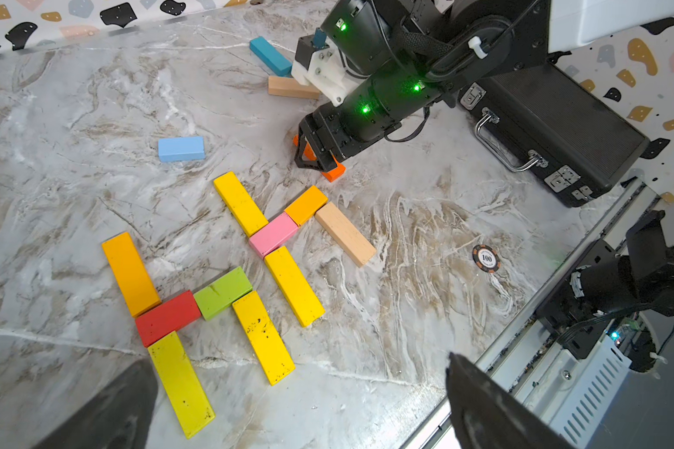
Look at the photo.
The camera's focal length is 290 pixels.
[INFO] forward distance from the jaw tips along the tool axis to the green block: 19.1 centimetres
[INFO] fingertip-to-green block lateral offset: 8.7 centimetres to the left
